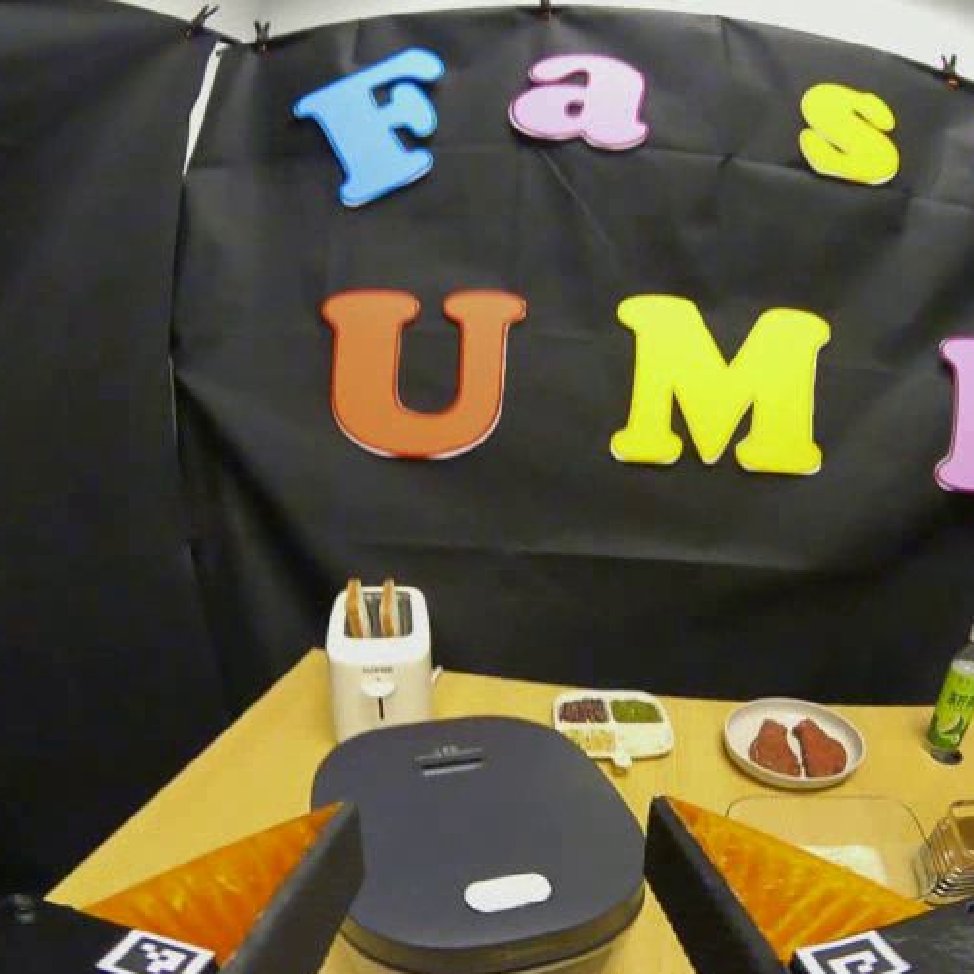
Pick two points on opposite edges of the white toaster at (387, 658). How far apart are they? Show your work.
True span ≈ 11.0 cm
Edge pixels: (330, 663), (432, 655)
Span in pixels = sqrt((432 - 330)^2 + (663 - 655)^2) = 102 px
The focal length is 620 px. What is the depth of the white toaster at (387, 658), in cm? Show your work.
Distance = focal length * true span / span in pixels = 620 * 11.0 / 102 = 66.9 cm
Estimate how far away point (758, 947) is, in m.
0.075
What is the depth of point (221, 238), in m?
0.823
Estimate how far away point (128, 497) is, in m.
0.832
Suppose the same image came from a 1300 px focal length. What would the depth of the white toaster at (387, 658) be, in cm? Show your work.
Distance = focal length * true span / span in pixels = 1300 * 11.0 / 102 = 140.2 cm
